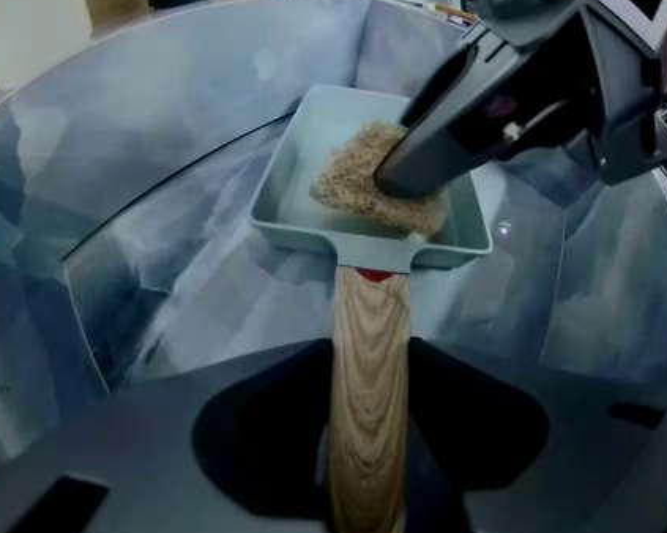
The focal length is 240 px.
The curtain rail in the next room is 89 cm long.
**Question:** Estimate the distance between the camera and the spot at pixel (306,253). In centimetres, please. Number only.
**Answer:** 17.4

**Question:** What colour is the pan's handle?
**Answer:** Light wood brown

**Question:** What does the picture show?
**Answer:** A robot arm reaches into a pale green square pan with a wooden handle that holds a brown, textured lump, on a blue-grey marbled surface.

**Question:** Tell me the distance from the camera to the pan seen at (305,149). In centimetres, please. Number only.
**Answer:** 22.2

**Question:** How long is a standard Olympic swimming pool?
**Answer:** A standard Olympic swimming pool is 50 metres long.

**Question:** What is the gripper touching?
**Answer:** The dark gripper at the upper right appears to be touching a brown, rough-textured lump.

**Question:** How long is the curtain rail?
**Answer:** 89 cm

